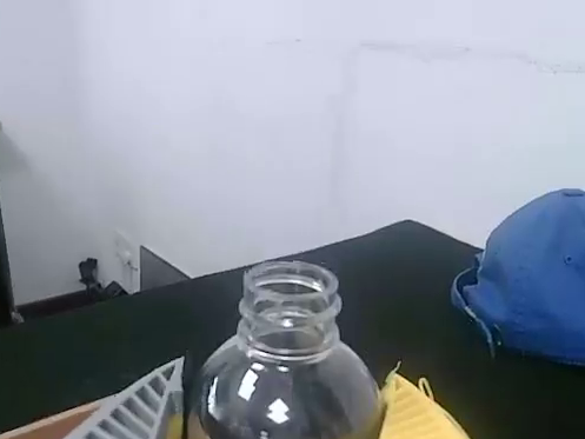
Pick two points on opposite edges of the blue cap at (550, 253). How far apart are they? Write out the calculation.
Physical size: about 13.6 cm
Endpoints: (544, 357), (555, 191)
Size in pixels = sqrt((555 - 544)^2 + (357 - 191)^2) = 166 px
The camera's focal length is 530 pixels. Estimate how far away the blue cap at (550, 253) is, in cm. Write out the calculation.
Depth = focal length * physical size / size in pixels = 530 * 13.6 / 166 = 43.4 cm
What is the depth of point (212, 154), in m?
1.037
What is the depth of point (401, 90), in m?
0.690
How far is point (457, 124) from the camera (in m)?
0.645
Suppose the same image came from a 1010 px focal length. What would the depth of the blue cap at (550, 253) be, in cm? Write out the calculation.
Depth = focal length * physical size / size in pixels = 1010 * 13.6 / 166 = 82.7 cm
